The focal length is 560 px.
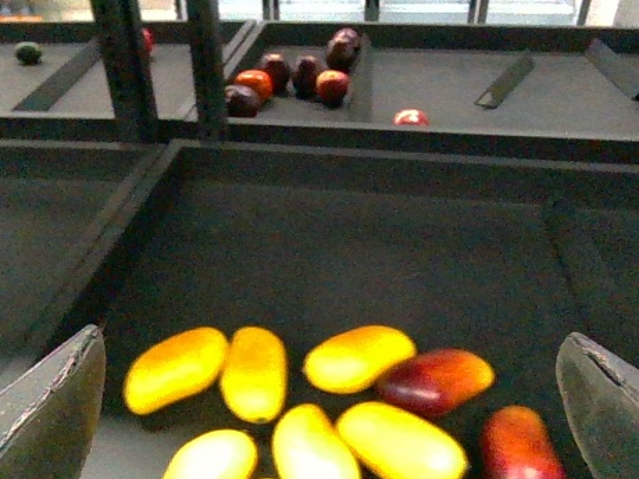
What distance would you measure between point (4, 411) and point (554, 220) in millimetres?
883

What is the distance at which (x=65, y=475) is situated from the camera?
3.31 inches

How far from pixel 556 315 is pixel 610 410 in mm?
660

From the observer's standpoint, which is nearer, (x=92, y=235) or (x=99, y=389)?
(x=99, y=389)

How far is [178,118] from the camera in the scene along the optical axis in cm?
96.5

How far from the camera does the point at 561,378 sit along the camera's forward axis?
105 mm

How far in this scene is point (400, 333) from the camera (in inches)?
24.14

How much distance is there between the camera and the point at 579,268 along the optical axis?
75.4cm

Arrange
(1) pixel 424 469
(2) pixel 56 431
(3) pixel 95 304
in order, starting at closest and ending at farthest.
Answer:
1. (2) pixel 56 431
2. (1) pixel 424 469
3. (3) pixel 95 304

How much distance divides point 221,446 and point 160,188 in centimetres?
47.7

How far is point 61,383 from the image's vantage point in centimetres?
8.0

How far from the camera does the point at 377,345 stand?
0.59 meters

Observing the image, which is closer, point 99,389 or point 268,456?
point 99,389

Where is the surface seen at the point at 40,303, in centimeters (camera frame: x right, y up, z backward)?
(-31.3, -7.2, -60.3)

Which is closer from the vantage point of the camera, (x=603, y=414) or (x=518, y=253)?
(x=603, y=414)

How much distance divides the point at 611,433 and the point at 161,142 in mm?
960

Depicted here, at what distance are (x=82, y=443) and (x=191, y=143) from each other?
879 millimetres

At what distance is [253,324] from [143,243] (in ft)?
0.75

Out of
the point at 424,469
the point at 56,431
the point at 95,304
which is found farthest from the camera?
the point at 95,304

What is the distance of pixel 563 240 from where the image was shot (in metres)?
0.81

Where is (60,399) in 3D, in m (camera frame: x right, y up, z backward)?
(-0.038, -0.024, -0.080)

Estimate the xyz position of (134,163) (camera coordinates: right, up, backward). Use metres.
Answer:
(-0.316, 0.130, -0.922)

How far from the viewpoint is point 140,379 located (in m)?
0.55
